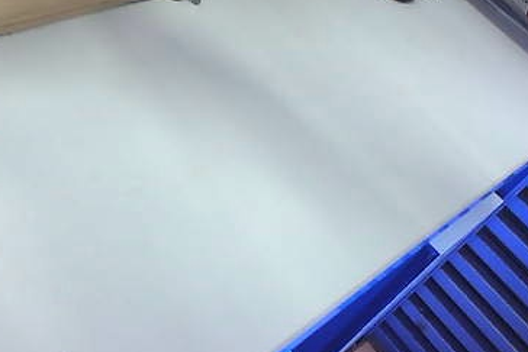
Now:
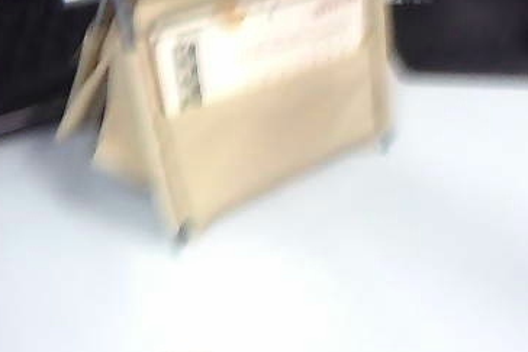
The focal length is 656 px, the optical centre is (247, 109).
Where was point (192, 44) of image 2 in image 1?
out of view
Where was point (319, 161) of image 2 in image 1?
out of view
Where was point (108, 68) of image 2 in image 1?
out of view
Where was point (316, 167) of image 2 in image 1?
[114, 2]
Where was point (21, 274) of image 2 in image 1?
out of view
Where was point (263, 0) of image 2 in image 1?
out of view
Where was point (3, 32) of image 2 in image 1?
out of view
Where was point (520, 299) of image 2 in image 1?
[314, 158]
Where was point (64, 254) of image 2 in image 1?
out of view
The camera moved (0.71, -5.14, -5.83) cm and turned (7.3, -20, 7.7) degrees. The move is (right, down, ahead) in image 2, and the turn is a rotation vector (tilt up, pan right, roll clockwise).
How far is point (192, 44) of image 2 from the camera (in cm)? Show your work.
In image 1: out of view, so can't triangulate
Estimated depth ≈ 35.0 cm
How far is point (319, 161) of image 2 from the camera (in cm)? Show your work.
In image 1: out of view, so can't triangulate
Estimated depth ≈ 43.7 cm
